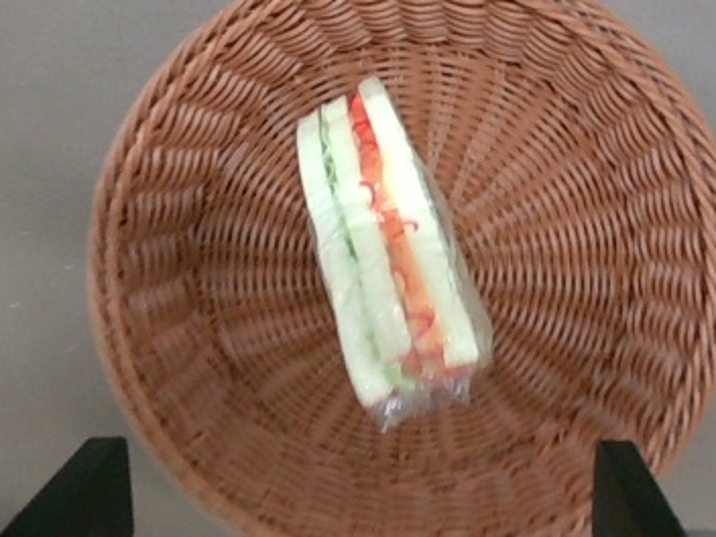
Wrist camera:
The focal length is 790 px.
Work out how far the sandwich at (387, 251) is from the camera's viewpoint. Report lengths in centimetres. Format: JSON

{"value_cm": 30.6}

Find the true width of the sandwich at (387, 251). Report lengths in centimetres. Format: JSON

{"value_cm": 5.2}

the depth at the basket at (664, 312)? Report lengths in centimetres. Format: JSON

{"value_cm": 37.8}

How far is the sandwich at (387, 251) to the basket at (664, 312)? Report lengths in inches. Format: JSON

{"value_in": 6.0}

